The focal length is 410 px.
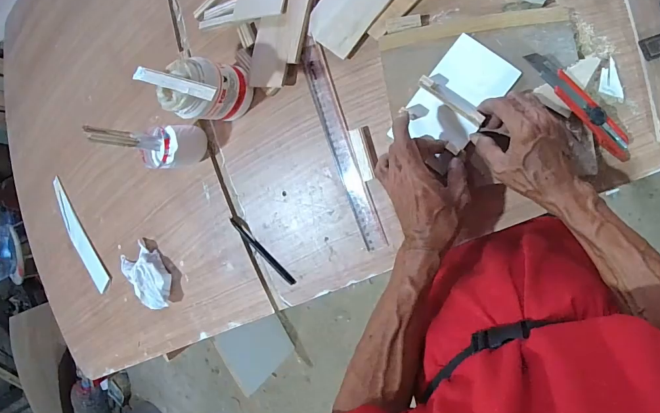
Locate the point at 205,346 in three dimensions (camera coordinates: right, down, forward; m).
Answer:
(-0.617, 0.626, 1.778)

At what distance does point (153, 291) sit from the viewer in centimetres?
65.9

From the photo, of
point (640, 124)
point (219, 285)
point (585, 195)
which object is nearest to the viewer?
point (585, 195)

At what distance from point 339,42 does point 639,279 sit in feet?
1.476

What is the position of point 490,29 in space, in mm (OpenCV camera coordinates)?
(177, -218, 425)

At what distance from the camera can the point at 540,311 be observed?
0.322 meters

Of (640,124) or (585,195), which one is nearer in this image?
(585,195)

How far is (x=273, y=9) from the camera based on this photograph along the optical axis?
0.521 meters

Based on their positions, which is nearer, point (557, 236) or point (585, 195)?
point (585, 195)

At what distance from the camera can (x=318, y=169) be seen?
553mm

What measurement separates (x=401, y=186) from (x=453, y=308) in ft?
0.461

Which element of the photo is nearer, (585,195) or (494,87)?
(585,195)

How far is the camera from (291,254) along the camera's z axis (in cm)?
58.7

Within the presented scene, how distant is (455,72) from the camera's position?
1.456 ft

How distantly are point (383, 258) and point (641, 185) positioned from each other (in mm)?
991

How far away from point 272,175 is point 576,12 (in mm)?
463

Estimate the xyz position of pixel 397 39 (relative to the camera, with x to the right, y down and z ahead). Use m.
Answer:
(0.072, -0.207, 0.466)

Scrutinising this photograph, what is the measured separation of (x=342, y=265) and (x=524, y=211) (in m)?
0.254

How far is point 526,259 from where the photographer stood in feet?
1.311

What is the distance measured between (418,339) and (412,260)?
8.5 cm

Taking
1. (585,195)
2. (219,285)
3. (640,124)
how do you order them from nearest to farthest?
1. (585,195)
2. (640,124)
3. (219,285)

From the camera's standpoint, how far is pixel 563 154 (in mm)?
359

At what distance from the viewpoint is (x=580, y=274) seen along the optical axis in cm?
35.7
